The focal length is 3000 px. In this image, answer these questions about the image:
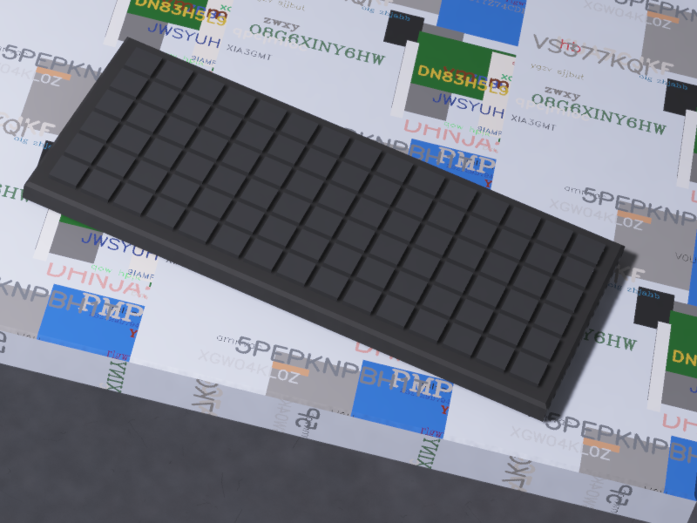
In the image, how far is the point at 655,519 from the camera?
1.561 meters

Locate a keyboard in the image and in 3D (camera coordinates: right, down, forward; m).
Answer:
(328,226), at (-0.010, -0.019, 1.600)

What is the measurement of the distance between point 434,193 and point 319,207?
0.218 ft

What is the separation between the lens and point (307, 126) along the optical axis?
1.645 m

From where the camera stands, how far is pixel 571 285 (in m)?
1.606

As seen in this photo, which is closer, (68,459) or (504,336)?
(504,336)

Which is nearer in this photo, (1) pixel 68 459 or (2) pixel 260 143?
(2) pixel 260 143

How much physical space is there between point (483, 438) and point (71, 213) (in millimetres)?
250

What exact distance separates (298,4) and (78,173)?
20.6cm

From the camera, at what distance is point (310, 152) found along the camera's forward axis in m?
1.633

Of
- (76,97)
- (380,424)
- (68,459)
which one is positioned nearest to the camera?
(380,424)

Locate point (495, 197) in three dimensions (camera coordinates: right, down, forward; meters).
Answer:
(0.080, -0.035, 1.639)

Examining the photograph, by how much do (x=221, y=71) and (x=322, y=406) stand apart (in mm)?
239

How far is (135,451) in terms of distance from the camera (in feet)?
8.630

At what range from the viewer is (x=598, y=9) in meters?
1.774

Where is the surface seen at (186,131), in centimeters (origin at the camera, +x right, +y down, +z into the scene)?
(-8.8, -7.1, 162.8)

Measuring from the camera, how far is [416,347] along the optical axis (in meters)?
1.559

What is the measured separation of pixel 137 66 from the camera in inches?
65.07
